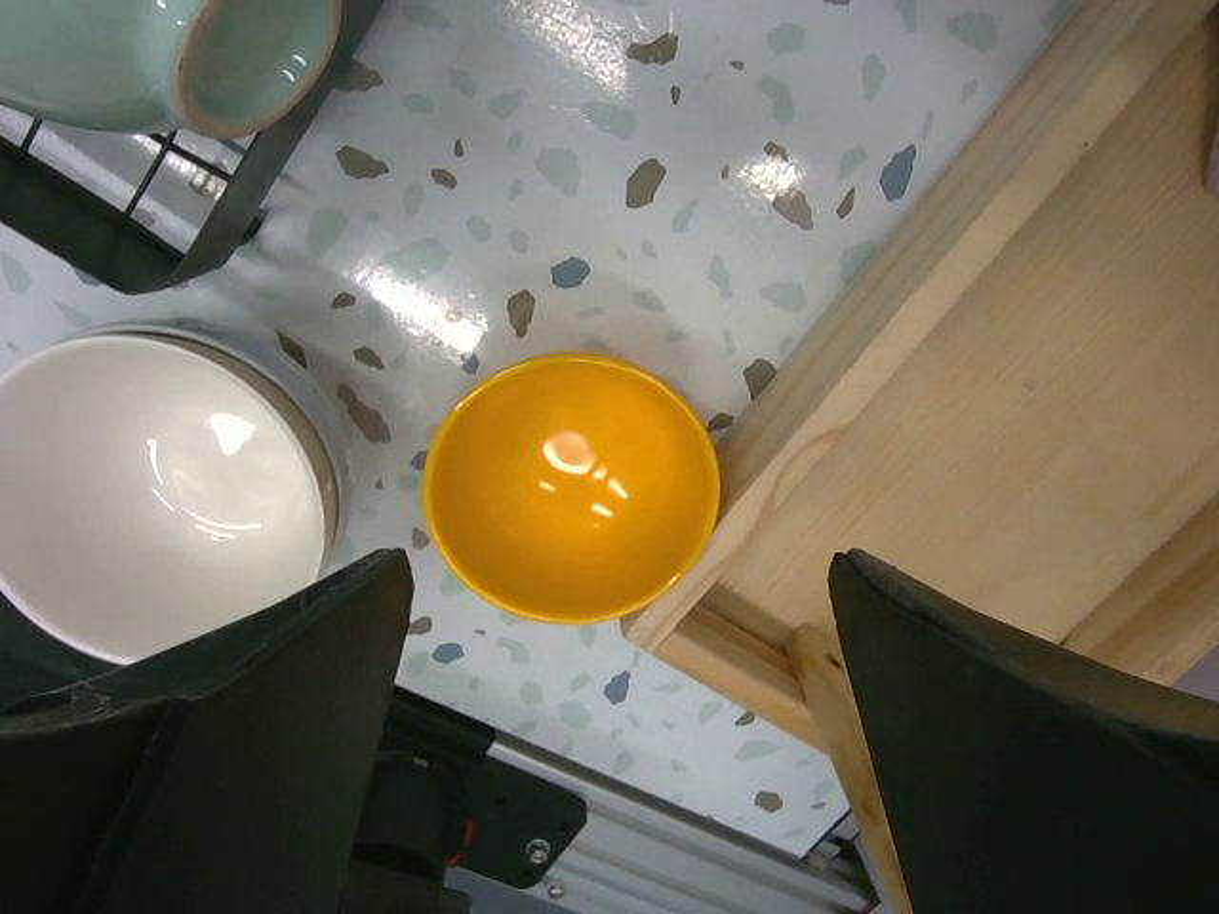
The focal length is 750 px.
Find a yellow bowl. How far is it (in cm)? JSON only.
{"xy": [574, 471], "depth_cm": 31.5}
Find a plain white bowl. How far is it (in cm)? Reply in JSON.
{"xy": [166, 513], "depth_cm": 29.6}
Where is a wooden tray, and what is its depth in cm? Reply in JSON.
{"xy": [993, 419], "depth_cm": 34.0}
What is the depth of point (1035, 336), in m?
0.326
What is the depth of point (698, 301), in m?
0.315
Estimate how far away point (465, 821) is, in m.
0.407
